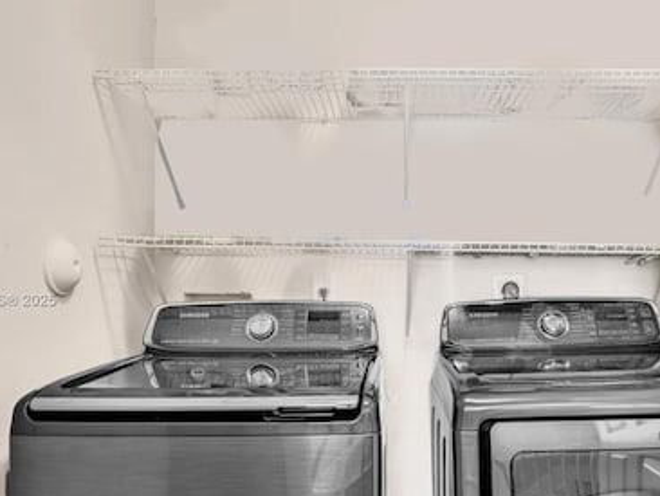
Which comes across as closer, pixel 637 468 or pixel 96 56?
pixel 637 468

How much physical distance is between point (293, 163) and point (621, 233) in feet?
3.78

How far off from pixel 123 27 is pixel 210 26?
1.09ft

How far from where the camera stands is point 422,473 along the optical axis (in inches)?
79.7

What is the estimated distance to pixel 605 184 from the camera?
2074mm

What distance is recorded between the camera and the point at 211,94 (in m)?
2.08

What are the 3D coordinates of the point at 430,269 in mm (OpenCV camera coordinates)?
(347, 77, 2112)

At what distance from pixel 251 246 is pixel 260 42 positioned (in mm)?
741

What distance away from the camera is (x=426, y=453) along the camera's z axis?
80.4 inches

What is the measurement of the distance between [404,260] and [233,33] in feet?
3.19

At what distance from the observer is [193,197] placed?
223cm

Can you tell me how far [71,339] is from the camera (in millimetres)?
1680

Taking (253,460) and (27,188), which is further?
(27,188)

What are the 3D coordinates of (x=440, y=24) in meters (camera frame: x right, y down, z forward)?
(0.39, -0.77, 2.19)

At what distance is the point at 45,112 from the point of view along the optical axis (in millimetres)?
1610

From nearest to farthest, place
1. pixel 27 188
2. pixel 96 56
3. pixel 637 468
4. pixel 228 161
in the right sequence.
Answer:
pixel 637 468 → pixel 27 188 → pixel 96 56 → pixel 228 161

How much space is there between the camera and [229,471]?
1141mm

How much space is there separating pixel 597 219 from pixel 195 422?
153 cm

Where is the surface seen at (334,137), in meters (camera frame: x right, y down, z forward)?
(0.02, -0.37, 2.19)

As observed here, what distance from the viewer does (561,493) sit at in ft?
3.60

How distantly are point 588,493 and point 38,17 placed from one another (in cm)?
159

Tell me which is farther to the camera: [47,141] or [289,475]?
[47,141]

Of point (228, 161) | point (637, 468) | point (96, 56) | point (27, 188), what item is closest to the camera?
point (637, 468)
